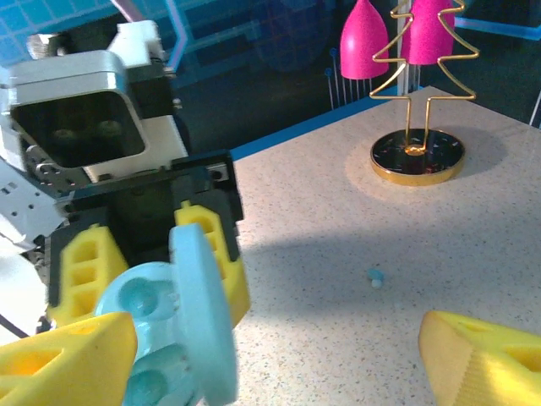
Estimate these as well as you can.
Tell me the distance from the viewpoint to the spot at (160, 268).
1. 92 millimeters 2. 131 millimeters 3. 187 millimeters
2. 131 millimeters

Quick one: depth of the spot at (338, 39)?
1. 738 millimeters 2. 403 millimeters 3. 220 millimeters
1. 738 millimeters

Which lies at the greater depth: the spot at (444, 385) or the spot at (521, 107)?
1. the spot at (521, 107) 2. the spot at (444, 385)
1. the spot at (521, 107)

